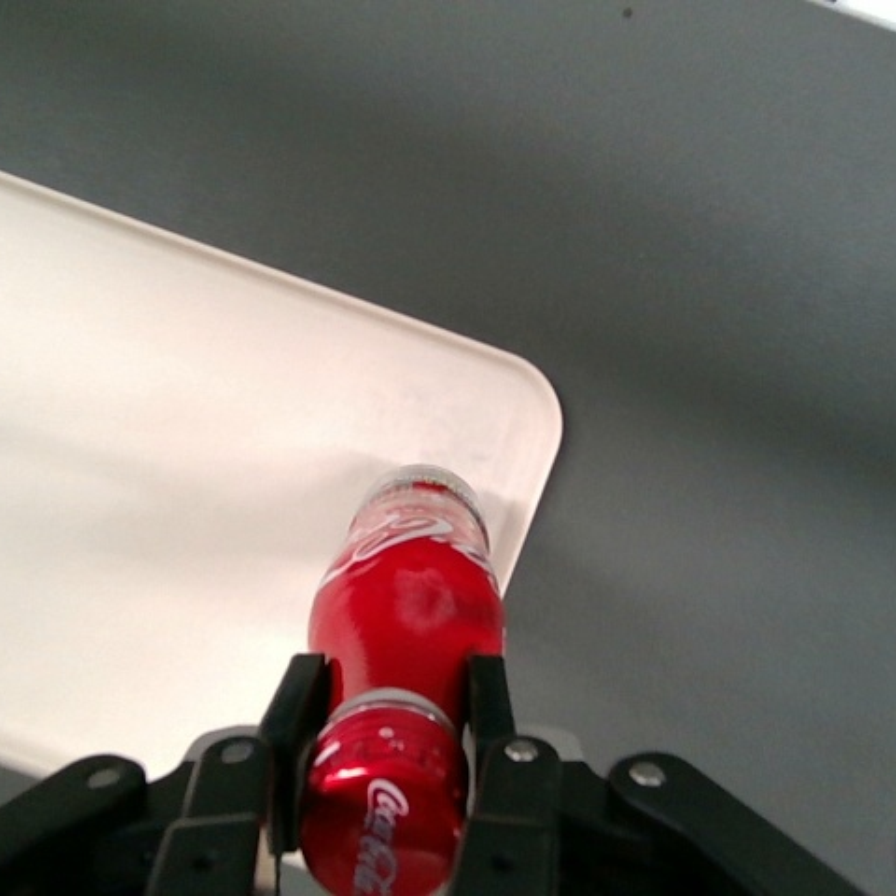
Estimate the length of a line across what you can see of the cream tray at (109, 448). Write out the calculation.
Real size ≈ 26.8 cm
Edges: (19, 770), (206, 246)
Size in the image = √((206 − 19)² + (770 − 246)²) = 556 px
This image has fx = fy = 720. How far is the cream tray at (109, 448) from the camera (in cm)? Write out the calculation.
Depth = focal length × real size / size in the image = 720 × 26.8 / 556 = 34.7 cm
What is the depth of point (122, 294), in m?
0.332
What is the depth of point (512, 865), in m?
0.076
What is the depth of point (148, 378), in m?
0.335
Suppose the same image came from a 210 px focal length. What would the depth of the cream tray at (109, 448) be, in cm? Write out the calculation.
Depth = focal length × real size / size in the image = 210 × 26.8 / 556 = 10.1 cm
